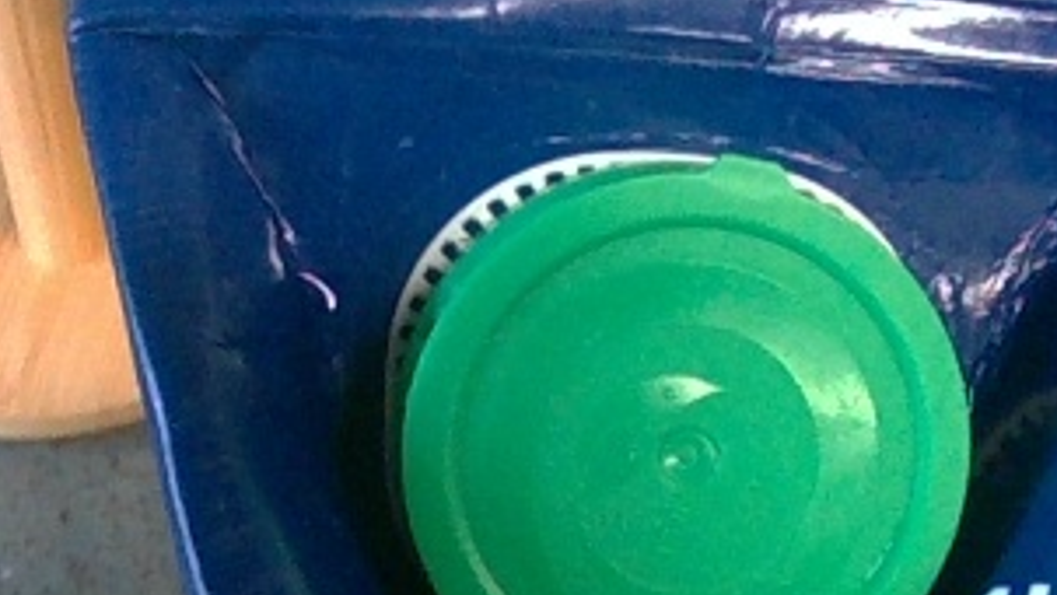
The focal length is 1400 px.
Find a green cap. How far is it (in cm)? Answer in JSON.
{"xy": [687, 404], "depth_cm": 6.9}
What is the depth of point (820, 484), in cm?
6.9
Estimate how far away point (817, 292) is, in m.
0.07
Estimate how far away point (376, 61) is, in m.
0.07
